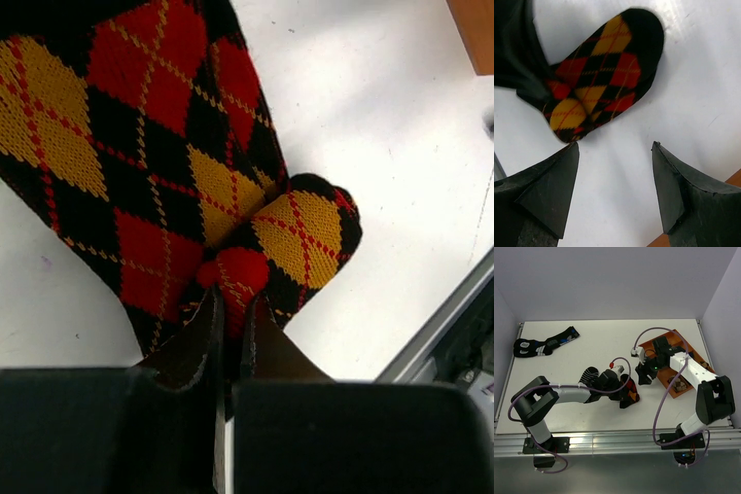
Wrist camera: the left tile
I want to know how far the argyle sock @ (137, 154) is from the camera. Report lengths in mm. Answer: Maybe 130 mm.
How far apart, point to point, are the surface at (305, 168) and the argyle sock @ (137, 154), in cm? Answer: My estimate is 9 cm.
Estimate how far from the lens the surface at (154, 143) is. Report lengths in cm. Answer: The camera is 13 cm from the surface at (154, 143).
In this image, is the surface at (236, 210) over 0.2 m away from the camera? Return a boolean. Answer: false
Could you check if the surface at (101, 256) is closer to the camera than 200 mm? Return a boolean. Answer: true
